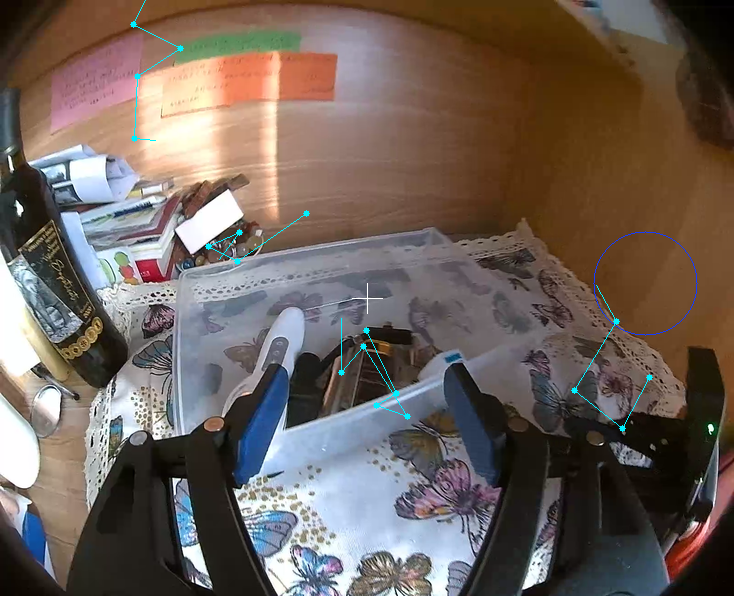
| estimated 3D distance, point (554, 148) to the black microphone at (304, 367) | 17.3 inches |
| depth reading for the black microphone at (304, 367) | 8.3 inches |
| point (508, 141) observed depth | 15.0 inches |
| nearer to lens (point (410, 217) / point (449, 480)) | point (449, 480) |
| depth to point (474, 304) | 12.4 inches |
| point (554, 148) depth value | 12.2 inches |
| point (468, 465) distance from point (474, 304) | 7.4 inches |
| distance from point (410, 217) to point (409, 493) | 14.7 inches |
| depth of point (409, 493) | 6.2 inches |
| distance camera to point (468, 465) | 6.8 inches |
